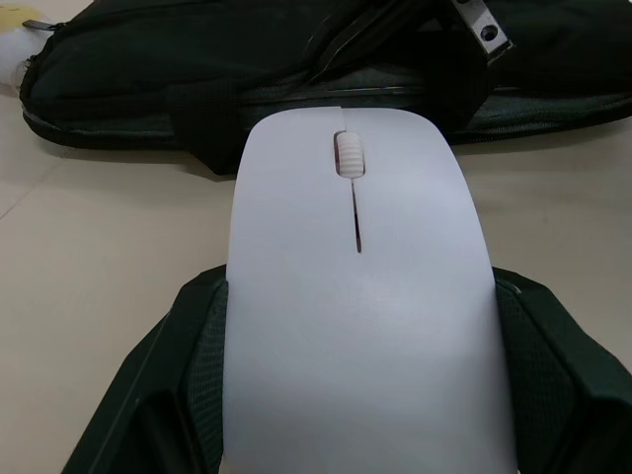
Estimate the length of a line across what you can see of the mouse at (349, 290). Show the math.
True size ≈ 5.5 cm
Edges: (229, 290), (494, 290)
Size in the image = 494 - 229 = 265 px
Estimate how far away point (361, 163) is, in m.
0.096
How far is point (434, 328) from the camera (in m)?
0.075
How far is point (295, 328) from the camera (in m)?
0.075
